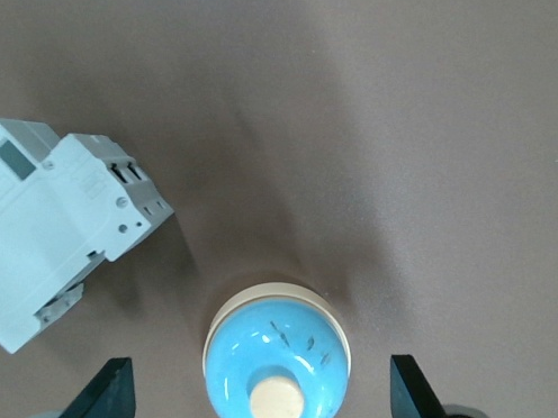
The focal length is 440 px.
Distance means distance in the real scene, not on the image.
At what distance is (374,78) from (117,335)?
159mm

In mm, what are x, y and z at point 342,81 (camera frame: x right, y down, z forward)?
(27, -54, 181)

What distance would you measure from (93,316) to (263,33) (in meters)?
0.143

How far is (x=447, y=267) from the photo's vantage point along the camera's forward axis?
192 millimetres

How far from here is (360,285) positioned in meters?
0.194

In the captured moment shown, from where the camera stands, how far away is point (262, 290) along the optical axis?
0.613 feet

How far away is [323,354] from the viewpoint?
0.542 ft

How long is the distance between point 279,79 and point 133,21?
6.4cm

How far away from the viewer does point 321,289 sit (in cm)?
19.4

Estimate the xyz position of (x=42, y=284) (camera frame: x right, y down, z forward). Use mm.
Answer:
(-85, 27, 158)

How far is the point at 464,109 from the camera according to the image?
7.19 inches

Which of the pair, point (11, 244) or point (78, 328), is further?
point (78, 328)

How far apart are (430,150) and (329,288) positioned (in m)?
0.075

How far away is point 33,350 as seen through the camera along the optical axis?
197mm

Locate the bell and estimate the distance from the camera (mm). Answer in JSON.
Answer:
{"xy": [278, 365], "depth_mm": 160}

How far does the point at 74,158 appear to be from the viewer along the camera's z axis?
0.152 meters

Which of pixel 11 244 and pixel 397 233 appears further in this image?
pixel 397 233
